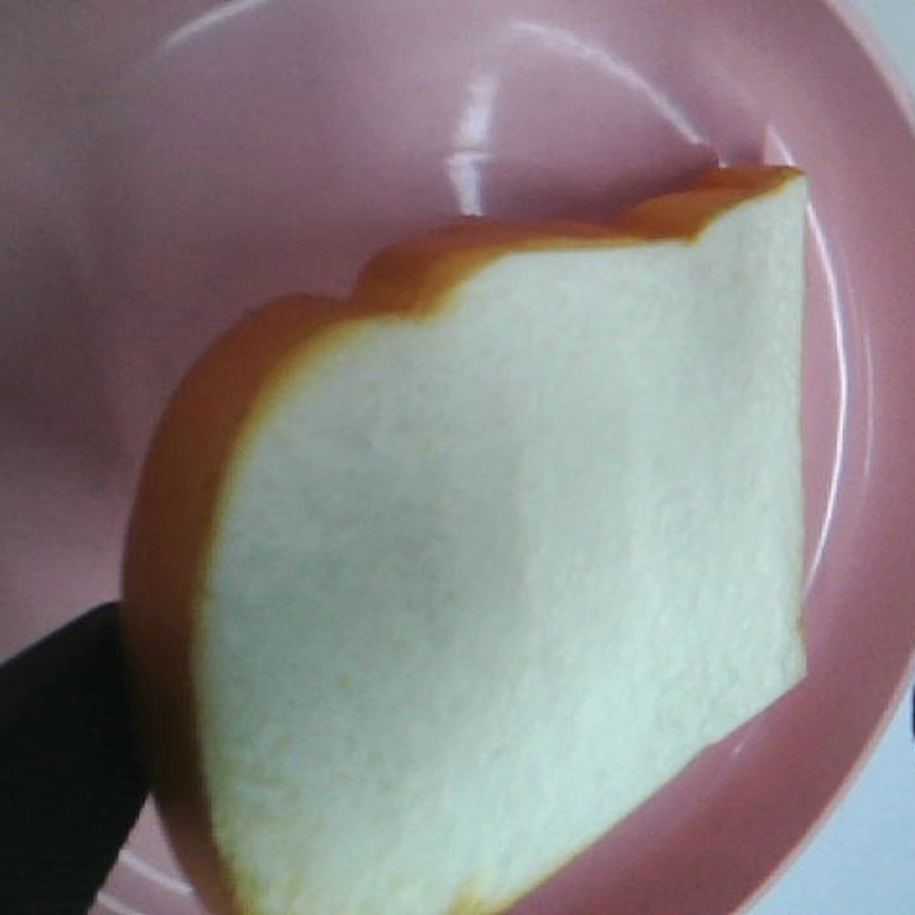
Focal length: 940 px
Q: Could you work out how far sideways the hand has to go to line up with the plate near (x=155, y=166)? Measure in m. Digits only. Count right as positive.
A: -0.056
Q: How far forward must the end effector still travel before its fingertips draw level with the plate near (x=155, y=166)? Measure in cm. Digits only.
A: 4.2
